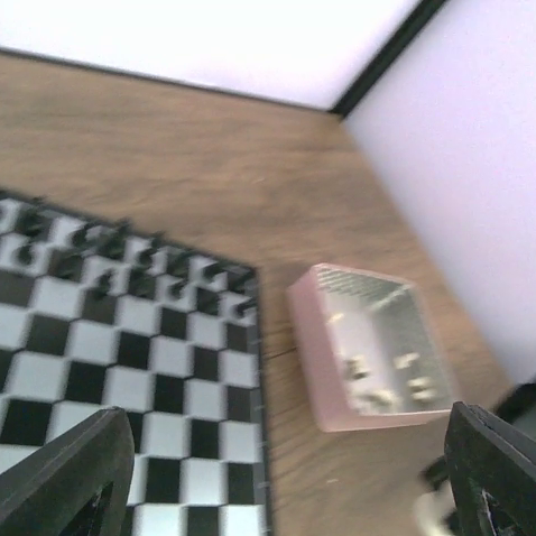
How far to go forward till I'm level with the pink tray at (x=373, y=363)?
a: 0.17 m
b: 0.76 m
c: 0.36 m
Answer:
c
Should the end effector go left or right so it's aligned with the pink tray?
a: left
b: right
Answer:
b
In the direction the gripper is pointing, how far off is the board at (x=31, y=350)?
a: 0.18 m
b: 0.10 m
Answer:
a
Is the board on the gripper's right or left side?
a: left
b: right
Answer:
a
